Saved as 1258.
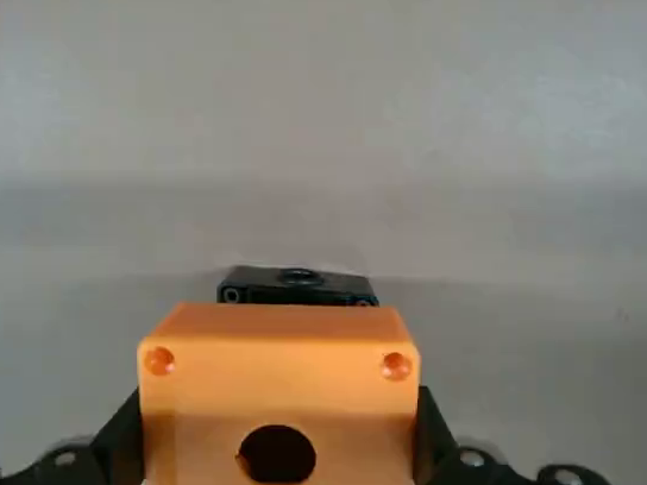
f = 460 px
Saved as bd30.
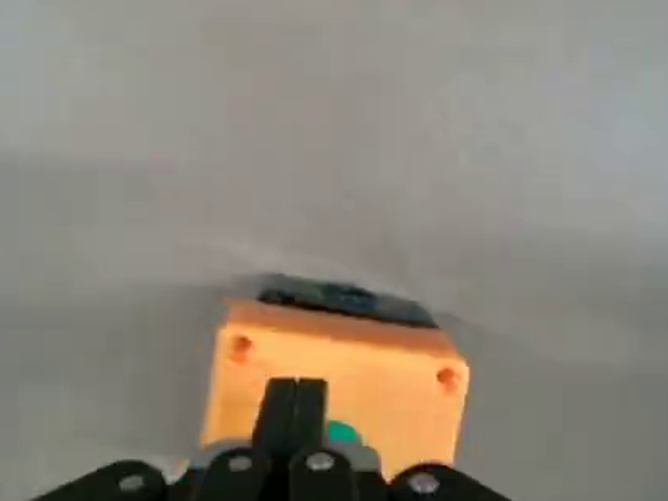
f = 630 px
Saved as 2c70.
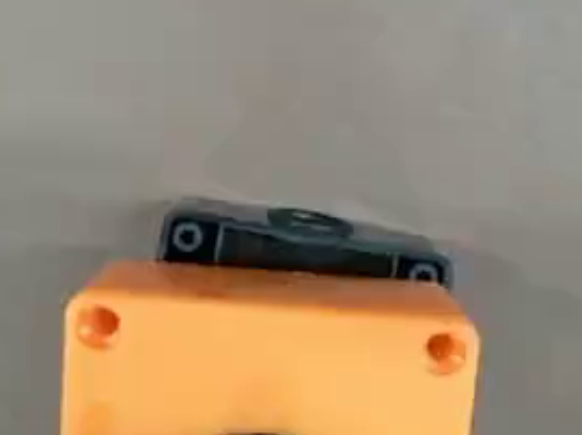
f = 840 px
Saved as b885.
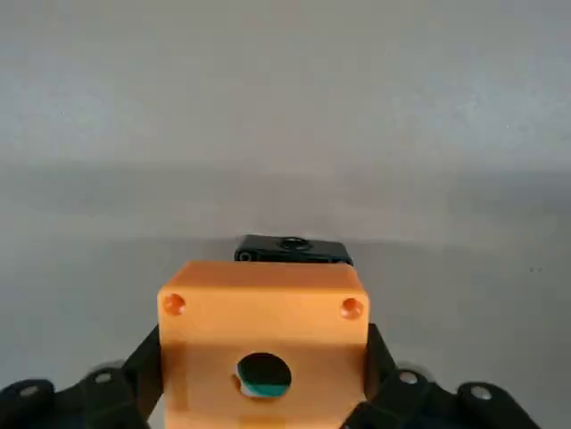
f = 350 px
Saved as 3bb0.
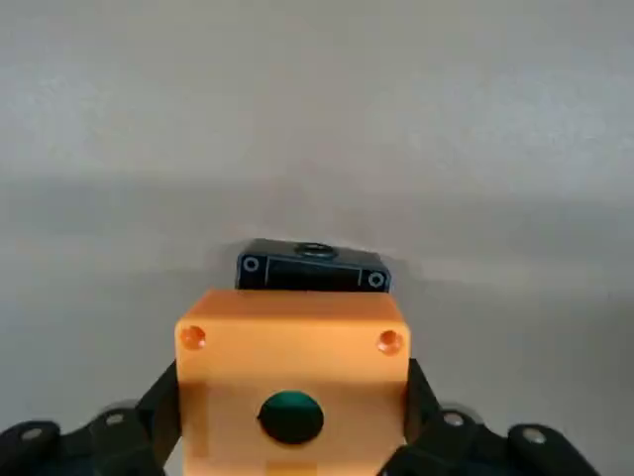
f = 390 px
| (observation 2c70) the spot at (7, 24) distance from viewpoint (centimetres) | 22.4 |
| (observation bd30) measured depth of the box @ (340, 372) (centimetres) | 20.7 |
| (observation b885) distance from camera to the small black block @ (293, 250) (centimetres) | 21.0 |
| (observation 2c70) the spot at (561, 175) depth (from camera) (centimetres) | 22.9 |
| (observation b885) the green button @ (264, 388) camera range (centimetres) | 13.0 |
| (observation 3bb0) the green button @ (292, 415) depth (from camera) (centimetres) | 12.8 |
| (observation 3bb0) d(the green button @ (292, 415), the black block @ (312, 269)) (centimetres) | 6.4 |
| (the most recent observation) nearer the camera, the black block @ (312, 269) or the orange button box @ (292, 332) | orange button box |
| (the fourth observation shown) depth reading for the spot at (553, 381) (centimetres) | 25.2 |
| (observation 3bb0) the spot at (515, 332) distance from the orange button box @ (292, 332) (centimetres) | 15.2 |
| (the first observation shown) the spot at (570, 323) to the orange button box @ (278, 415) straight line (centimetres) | 17.9 |
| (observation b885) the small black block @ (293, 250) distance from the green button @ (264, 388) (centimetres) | 9.2 |
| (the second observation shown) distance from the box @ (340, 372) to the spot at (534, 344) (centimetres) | 11.7 |
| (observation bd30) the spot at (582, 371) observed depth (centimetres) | 28.8 |
